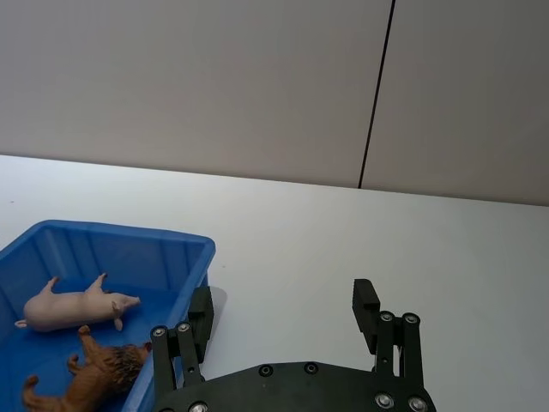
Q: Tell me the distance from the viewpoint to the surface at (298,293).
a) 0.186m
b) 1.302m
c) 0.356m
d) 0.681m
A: c
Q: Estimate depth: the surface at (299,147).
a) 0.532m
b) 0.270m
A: a
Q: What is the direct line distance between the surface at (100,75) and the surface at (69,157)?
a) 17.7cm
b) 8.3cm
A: a
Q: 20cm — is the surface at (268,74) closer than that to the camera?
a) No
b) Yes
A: a
